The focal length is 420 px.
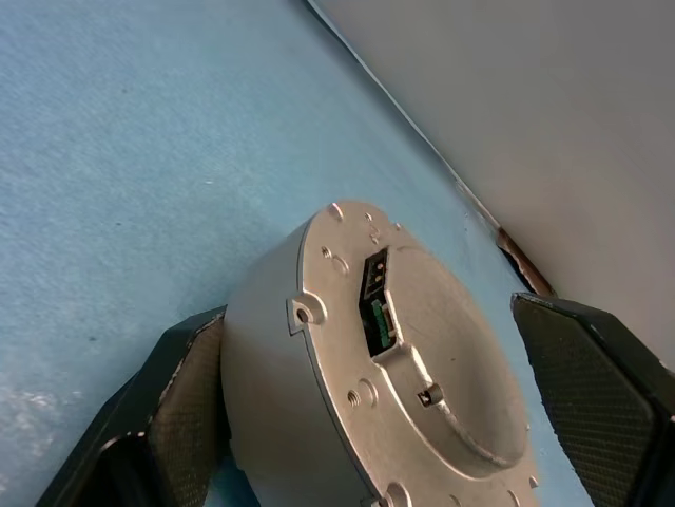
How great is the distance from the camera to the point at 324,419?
7.0cm

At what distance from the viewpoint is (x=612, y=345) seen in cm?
7.0

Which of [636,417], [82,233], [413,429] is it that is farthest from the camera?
[82,233]

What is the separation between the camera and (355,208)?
0.12m

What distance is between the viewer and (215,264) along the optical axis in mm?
135

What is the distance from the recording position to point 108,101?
0.15 metres

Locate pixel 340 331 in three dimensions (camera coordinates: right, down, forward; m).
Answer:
(0.000, 0.014, 0.082)

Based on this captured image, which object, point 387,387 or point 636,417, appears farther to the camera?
point 387,387

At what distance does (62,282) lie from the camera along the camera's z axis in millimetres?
98

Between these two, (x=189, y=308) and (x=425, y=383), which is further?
(x=189, y=308)

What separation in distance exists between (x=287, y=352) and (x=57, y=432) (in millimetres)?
50

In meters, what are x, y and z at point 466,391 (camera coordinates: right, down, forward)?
(0.029, 0.030, 0.095)

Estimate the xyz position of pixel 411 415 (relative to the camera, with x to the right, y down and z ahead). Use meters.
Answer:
(0.014, 0.031, 0.084)

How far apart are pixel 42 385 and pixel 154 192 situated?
7.2 centimetres

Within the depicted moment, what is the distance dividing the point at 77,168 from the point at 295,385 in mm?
100

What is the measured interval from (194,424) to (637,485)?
7.2cm

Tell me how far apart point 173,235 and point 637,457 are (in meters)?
0.13

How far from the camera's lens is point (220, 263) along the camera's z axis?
0.14 m

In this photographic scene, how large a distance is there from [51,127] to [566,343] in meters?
0.15

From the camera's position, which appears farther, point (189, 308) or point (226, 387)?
point (189, 308)

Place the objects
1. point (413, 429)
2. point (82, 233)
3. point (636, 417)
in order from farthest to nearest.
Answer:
point (82, 233) → point (413, 429) → point (636, 417)

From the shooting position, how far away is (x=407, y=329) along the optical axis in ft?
0.29

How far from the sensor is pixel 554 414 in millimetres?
89
